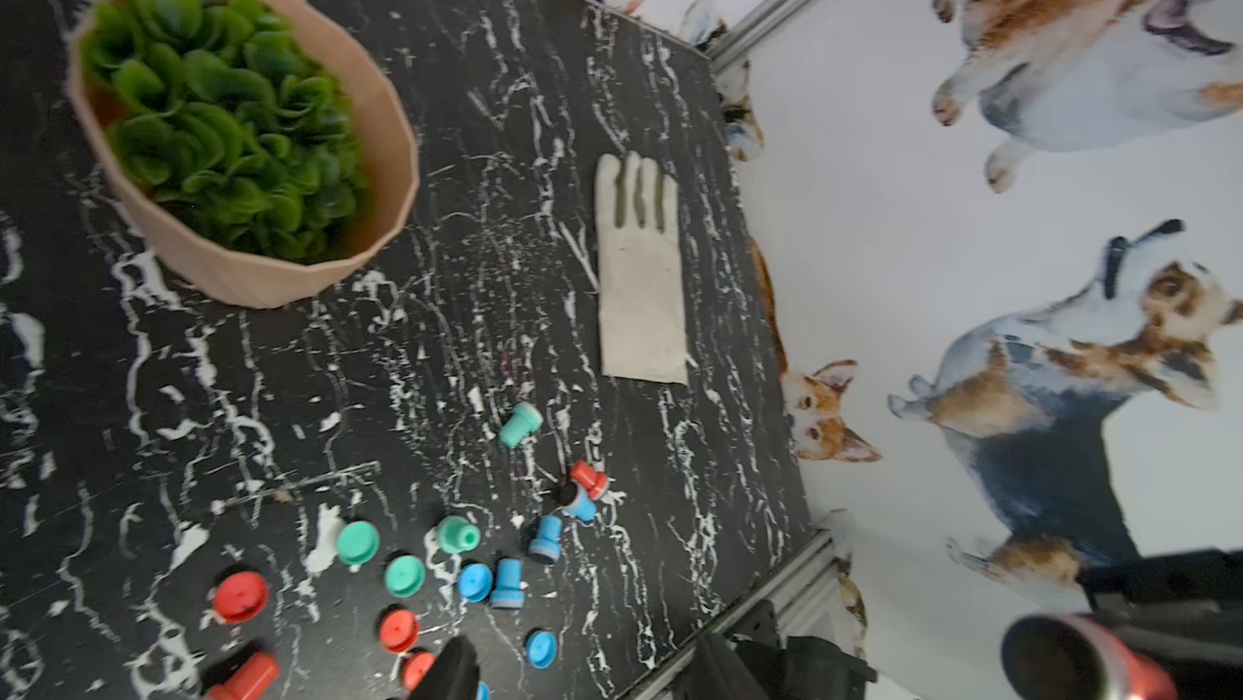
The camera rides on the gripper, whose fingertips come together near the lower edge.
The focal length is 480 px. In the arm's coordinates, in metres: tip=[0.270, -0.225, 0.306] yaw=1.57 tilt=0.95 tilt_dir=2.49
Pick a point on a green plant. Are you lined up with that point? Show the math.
Green plant: pixel (233, 139)
Going straight down, the gripper lands at: (296, 559)
Offset right in the picture: about -0.068 m
Offset up in the picture: about 0.174 m
Picture right, in the arm's axes = (cos(yaw), sin(yaw)) = (cos(1.57), sin(1.57)) = (0.001, 1.000)
Picture up, in the arm's axes = (-sin(yaw), cos(yaw)) = (-1.000, 0.001)
Move = offset right * picture right + offset up * picture up = -0.068 * (0.001, 1.000) + 0.174 * (-1.000, 0.001) = (-0.174, -0.068) m
Goal = tip + move = (0.270, -0.225) + (-0.174, -0.068) = (0.096, -0.293) m
Distance to move = sqrt((-0.174)^2 + (-0.068)^2) = 0.187 m
Lined up (within 0.02 m)? 0.187 >= 0.02, so no
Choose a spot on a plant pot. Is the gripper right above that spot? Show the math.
Plant pot: pixel (238, 277)
Going straight down, the gripper lands at: (296, 559)
Offset right in the picture: about -0.057 m
Offset up in the picture: about 0.129 m
Picture right, in the arm's axes = (cos(yaw), sin(yaw)) = (cos(1.57), sin(1.57)) = (0.001, 1.000)
Picture up, in the arm's axes = (-sin(yaw), cos(yaw)) = (-1.000, 0.001)
Move = offset right * picture right + offset up * picture up = -0.057 * (0.001, 1.000) + 0.129 * (-1.000, 0.001) = (-0.129, -0.057) m
Goal = tip + move = (0.270, -0.225) + (-0.129, -0.057) = (0.141, -0.282) m
Distance to move = sqrt((-0.129)^2 + (-0.057)^2) = 0.141 m
Lined up (within 0.02 m)? 0.141 >= 0.02, so no
